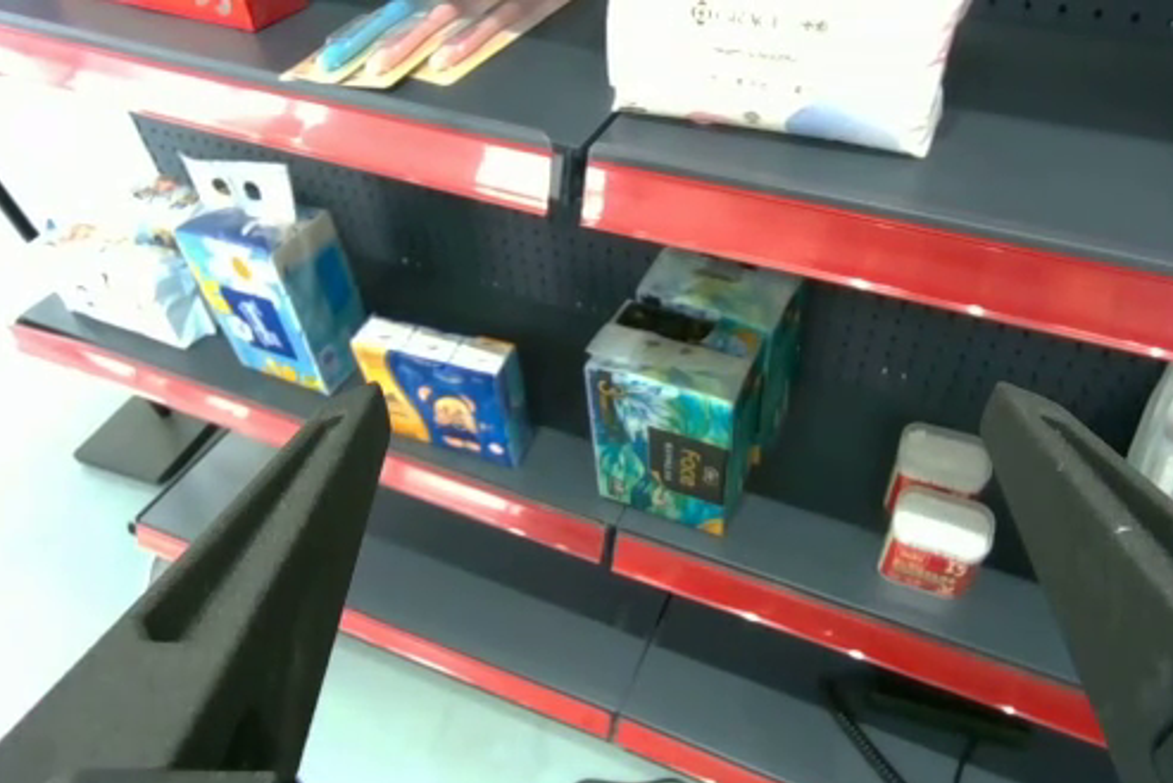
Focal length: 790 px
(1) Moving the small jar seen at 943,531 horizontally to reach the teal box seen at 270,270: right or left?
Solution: Left
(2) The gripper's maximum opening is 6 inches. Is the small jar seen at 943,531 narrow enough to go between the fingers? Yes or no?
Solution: Yes
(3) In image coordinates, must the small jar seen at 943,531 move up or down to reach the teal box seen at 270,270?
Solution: Up
